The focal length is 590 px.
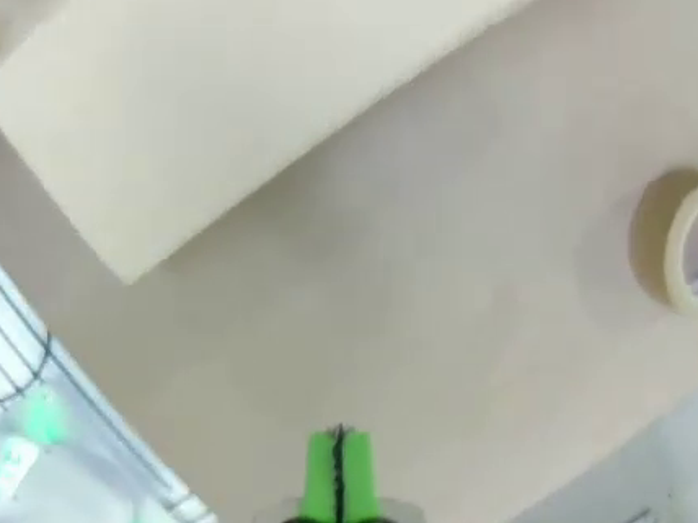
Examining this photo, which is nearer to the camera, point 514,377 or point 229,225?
point 229,225

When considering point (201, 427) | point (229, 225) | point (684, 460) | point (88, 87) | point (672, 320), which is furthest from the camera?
point (684, 460)

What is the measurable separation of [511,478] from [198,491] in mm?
253

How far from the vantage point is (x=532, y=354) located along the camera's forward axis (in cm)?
42.0

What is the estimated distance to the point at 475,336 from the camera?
0.410m

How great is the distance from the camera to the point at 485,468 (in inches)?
17.29

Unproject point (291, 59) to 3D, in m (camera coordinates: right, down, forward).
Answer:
(-0.025, -0.091, 0.249)

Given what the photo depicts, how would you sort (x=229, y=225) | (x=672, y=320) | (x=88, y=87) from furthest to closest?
(x=672, y=320), (x=229, y=225), (x=88, y=87)

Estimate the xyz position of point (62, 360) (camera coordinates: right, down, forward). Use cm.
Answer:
(-28.4, 9.7, 52.5)

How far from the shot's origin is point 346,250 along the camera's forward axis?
382 mm

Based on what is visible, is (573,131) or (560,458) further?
(560,458)

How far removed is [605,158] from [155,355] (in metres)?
0.349

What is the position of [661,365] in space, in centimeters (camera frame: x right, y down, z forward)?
(26.7, 8.4, 44.1)

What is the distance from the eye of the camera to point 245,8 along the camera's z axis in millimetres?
243

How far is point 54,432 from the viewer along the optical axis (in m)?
0.530

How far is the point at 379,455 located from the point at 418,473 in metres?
0.038

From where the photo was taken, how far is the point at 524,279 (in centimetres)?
40.5

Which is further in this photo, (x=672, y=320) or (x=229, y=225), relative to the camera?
(x=672, y=320)

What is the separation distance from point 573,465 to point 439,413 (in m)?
0.142

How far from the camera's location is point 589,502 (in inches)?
63.12

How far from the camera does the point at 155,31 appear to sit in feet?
0.791

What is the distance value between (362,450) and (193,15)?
0.206 meters

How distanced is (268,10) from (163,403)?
0.276m
